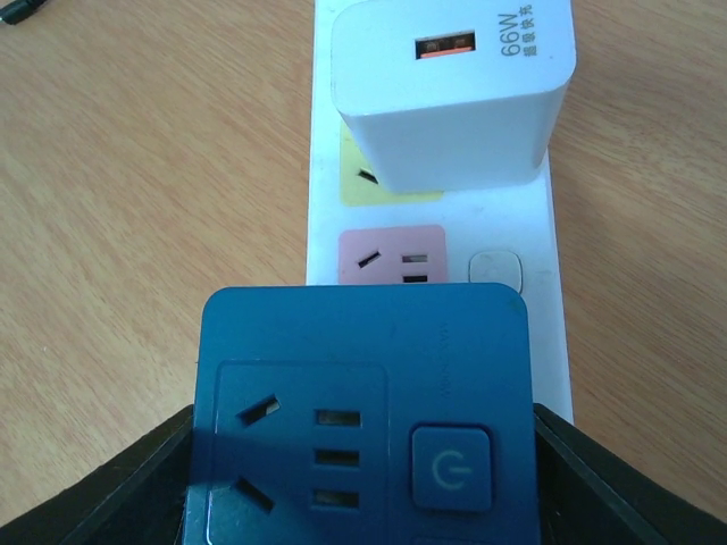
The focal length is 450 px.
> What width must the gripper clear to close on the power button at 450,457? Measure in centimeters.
1.2 centimeters.
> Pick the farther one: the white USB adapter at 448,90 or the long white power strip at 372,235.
The long white power strip.
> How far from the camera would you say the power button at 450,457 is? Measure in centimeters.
7.2 centimeters.
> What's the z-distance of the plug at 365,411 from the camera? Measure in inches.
3.0 inches.
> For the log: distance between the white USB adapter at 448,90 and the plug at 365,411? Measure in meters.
0.065 meters.
